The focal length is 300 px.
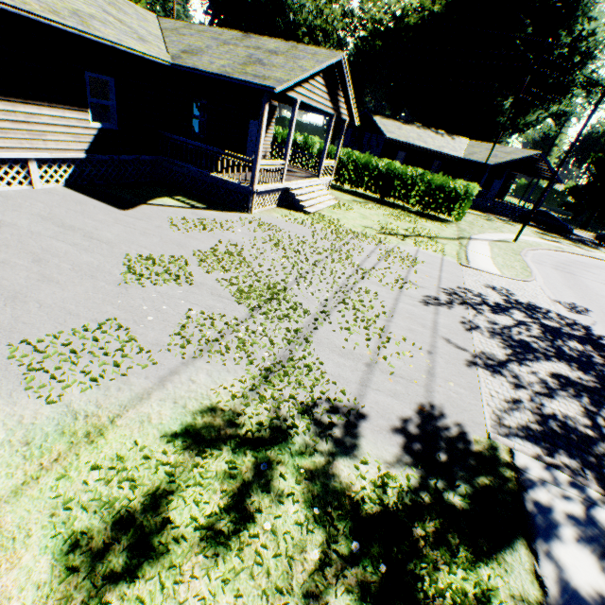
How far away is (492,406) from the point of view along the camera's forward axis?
18.7ft

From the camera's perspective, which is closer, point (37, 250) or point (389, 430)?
point (389, 430)

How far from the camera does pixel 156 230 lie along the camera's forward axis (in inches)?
360

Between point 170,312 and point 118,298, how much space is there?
107cm

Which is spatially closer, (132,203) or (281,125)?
(132,203)

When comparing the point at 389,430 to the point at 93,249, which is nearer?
the point at 389,430

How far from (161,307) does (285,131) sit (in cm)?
2435

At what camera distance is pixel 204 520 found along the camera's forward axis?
3146mm

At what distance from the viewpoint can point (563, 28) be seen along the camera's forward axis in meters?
39.2

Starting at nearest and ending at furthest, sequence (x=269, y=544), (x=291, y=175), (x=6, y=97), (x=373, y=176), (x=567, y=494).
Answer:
1. (x=269, y=544)
2. (x=567, y=494)
3. (x=6, y=97)
4. (x=291, y=175)
5. (x=373, y=176)

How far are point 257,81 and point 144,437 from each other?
11.1 metres

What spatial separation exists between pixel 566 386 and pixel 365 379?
4.93 m

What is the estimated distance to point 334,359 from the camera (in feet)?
19.2

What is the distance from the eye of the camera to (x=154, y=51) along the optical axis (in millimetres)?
10672

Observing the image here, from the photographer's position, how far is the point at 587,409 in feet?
20.4

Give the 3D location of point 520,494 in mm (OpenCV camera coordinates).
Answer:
(2977, 2628, 4133)

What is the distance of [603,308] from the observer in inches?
495

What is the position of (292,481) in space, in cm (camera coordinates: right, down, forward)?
(-12, 218, 369)

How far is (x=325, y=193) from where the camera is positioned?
1762 cm

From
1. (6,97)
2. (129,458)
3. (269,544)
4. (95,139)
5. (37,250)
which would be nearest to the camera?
(269,544)

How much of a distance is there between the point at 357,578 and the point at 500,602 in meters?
1.52

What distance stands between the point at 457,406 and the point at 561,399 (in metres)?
2.70

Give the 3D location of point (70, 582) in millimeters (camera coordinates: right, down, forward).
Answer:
(-1960, 2367, 2555)
